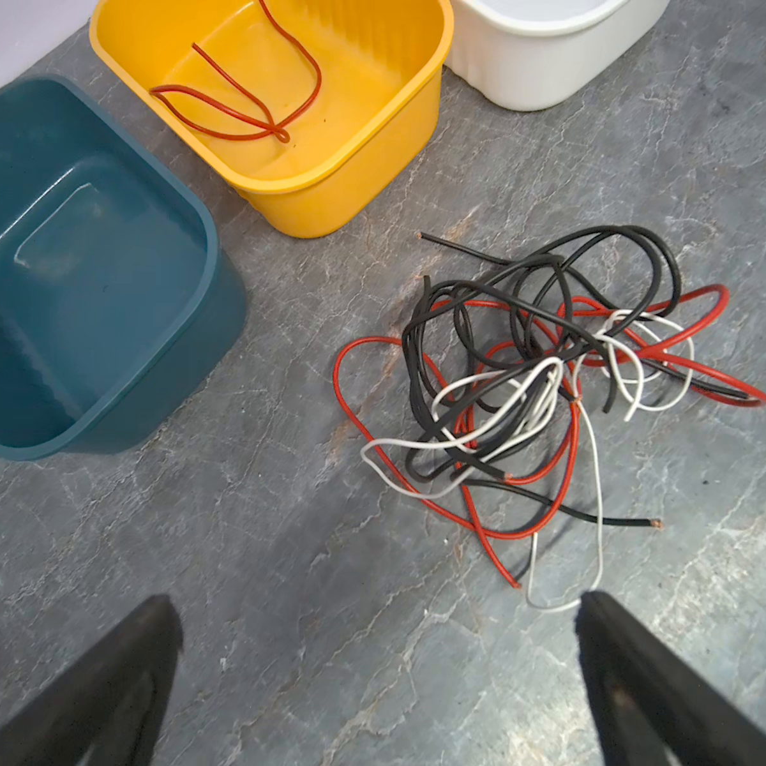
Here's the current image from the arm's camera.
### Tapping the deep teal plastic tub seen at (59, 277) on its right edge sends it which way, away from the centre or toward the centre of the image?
away from the centre

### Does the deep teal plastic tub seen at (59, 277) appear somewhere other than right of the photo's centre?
yes

